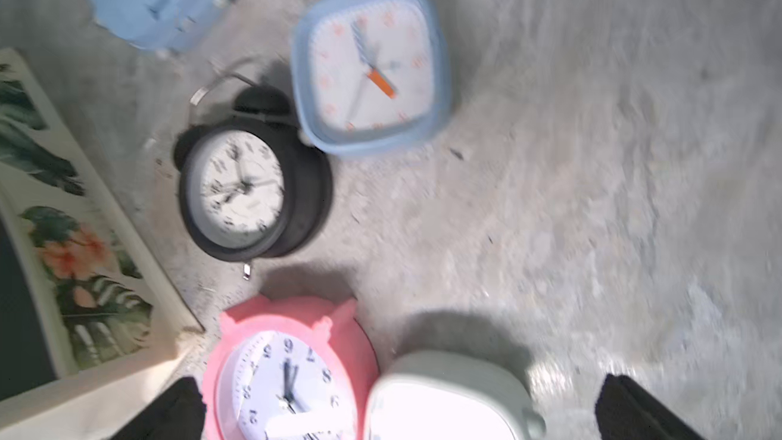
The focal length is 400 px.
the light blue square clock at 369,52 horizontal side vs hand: left
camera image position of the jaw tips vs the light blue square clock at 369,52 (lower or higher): lower
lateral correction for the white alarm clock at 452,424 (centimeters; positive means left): -2.9
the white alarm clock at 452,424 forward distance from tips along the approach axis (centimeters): 7.0
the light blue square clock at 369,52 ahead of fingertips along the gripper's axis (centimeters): 19.6
